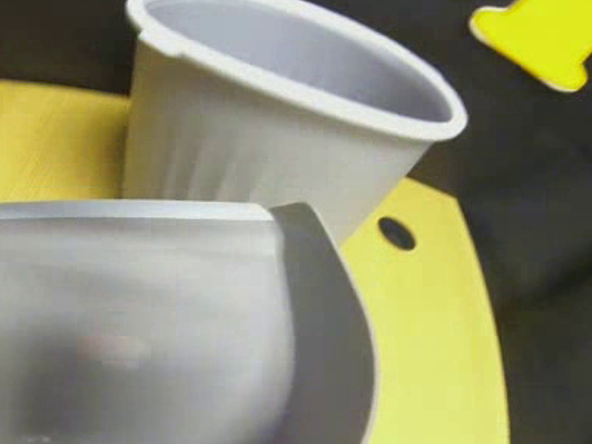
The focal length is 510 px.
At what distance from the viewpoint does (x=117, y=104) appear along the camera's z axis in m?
0.609

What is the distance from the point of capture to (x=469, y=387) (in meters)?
0.491

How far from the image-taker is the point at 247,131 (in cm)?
26.8

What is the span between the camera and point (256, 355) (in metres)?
0.169

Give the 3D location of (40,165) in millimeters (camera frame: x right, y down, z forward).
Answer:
(-265, -80, 485)

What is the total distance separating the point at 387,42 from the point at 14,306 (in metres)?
0.391

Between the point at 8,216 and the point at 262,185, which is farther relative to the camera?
the point at 262,185

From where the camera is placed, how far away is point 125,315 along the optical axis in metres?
0.159

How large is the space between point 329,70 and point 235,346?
1.136 feet

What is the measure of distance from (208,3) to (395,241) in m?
0.348

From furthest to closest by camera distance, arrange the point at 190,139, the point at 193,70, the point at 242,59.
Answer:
the point at 242,59 → the point at 190,139 → the point at 193,70

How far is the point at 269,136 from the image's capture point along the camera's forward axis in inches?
10.51

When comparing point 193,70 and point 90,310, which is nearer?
point 90,310

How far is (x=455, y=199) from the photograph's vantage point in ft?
2.379

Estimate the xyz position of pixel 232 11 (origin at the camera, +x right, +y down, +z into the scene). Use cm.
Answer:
(-2.9, -20.6, 39.7)

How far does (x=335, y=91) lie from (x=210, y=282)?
32.3 cm

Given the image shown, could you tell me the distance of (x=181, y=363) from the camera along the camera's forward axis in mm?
158
